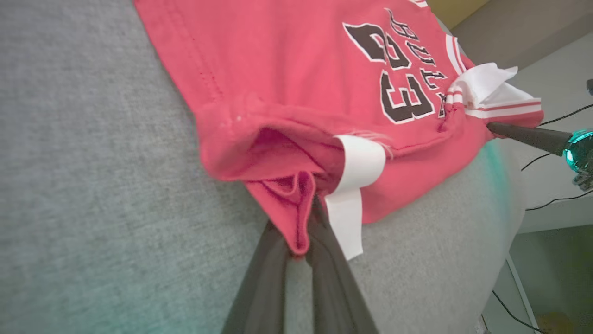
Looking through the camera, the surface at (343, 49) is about 6 inches away.
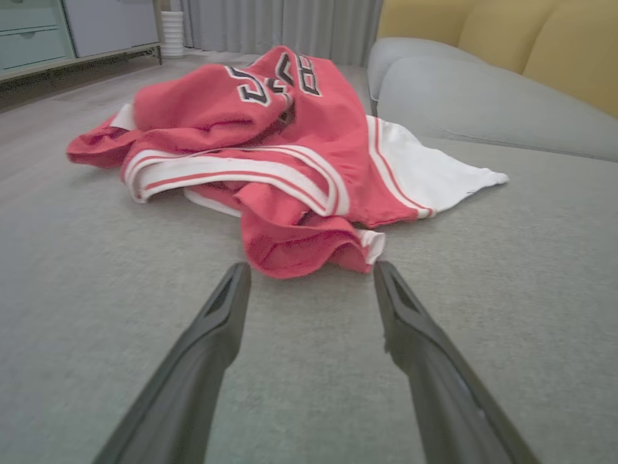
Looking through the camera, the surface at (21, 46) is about 58 inches away.
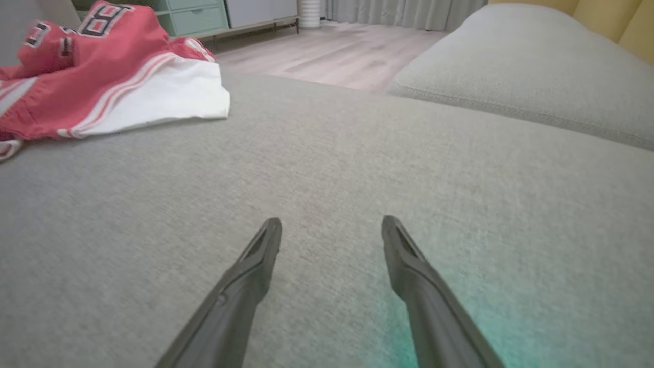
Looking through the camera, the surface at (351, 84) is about 58 inches away.
